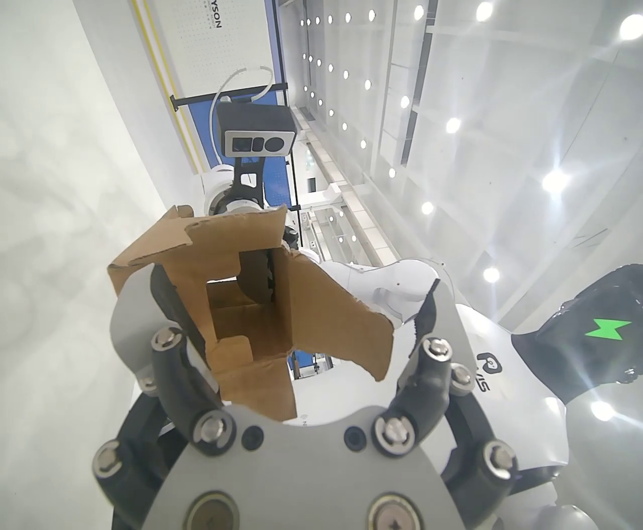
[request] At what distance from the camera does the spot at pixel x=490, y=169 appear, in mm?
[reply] Looks like 3620 mm.
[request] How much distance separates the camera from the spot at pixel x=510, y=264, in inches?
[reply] Roughly 148.0 in from the viewpoint.
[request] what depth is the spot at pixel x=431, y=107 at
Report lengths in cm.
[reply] 418.6 cm, roughly.
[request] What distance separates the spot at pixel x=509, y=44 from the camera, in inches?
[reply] Estimated at 110.9 in.
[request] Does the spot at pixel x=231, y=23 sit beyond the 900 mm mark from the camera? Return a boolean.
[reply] true
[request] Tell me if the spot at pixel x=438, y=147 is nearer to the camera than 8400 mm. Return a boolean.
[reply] true
